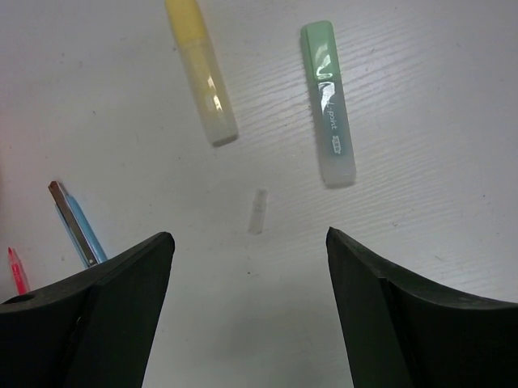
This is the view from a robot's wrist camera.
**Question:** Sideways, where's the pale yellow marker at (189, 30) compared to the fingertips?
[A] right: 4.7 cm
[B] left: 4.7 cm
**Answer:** [B] left: 4.7 cm

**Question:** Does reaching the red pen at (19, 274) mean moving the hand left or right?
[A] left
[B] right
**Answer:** [A] left

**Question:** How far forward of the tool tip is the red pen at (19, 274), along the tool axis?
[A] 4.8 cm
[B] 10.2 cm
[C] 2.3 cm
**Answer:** [A] 4.8 cm

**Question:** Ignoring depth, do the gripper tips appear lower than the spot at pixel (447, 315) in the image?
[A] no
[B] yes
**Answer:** [A] no

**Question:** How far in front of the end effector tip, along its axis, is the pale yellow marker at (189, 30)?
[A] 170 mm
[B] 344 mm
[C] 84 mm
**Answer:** [A] 170 mm

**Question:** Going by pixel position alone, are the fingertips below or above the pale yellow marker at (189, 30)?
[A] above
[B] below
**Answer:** [B] below

